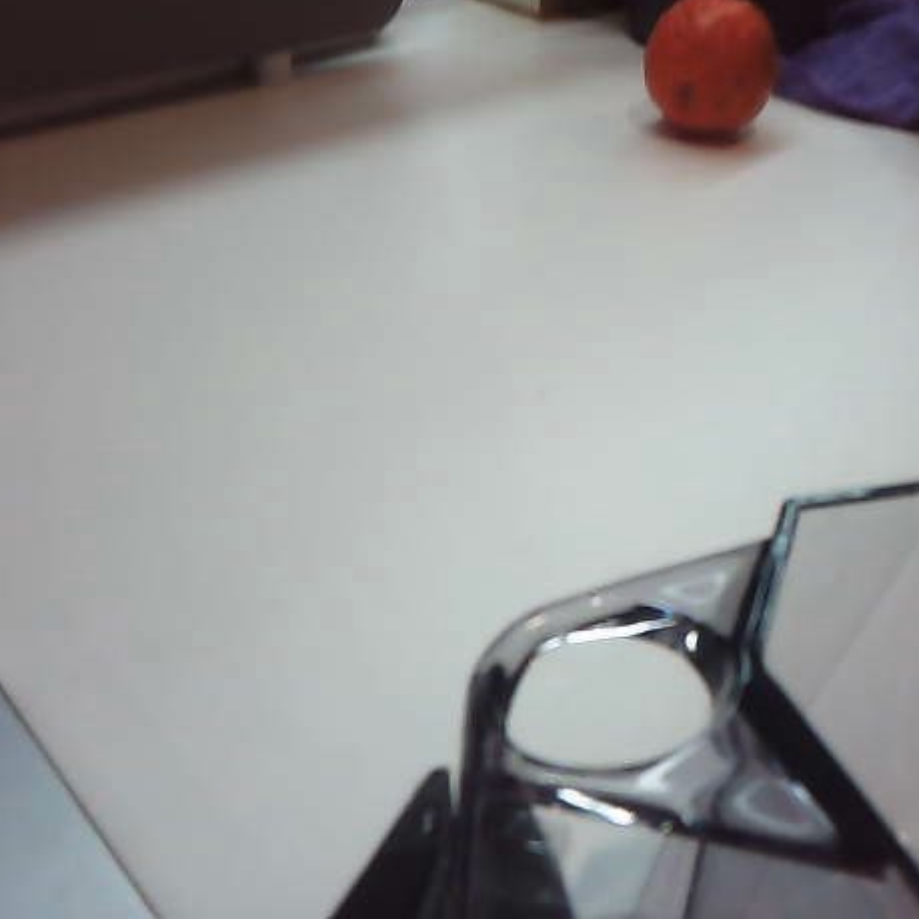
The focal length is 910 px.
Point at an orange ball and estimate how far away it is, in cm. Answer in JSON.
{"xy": [711, 65], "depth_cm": 50.7}
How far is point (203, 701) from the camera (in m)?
0.22
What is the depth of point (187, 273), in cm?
38.1
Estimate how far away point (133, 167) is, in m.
0.46
